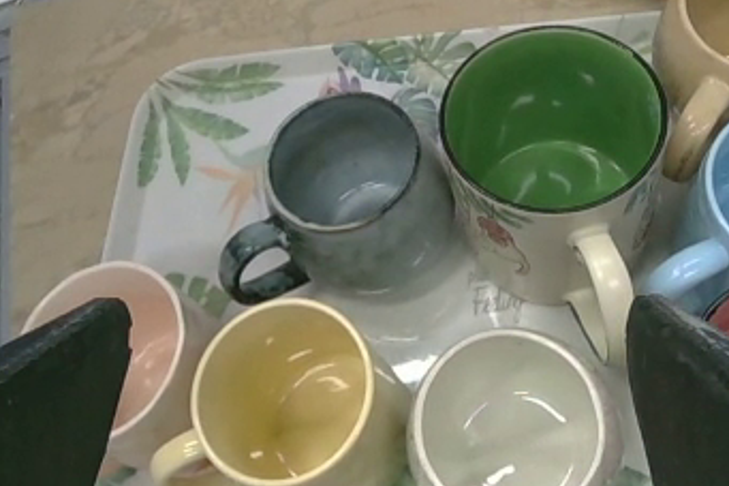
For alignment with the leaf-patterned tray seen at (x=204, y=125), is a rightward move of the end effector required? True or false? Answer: False.
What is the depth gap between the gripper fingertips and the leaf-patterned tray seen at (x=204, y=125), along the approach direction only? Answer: Something like 31.5 cm.
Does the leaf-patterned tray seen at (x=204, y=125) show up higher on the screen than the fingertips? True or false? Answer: True.
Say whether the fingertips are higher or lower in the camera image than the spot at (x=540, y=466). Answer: In the camera image, the fingertips appear higher than the spot at (x=540, y=466).
